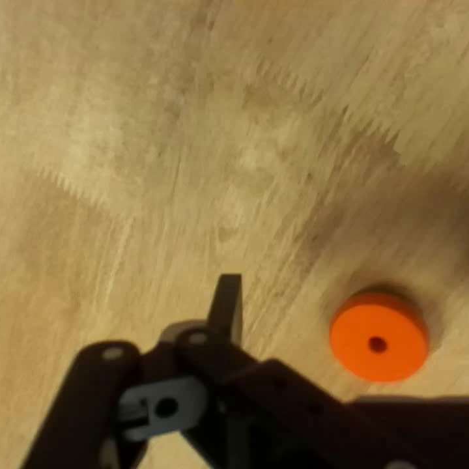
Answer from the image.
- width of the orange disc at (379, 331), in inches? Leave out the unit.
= 1.4
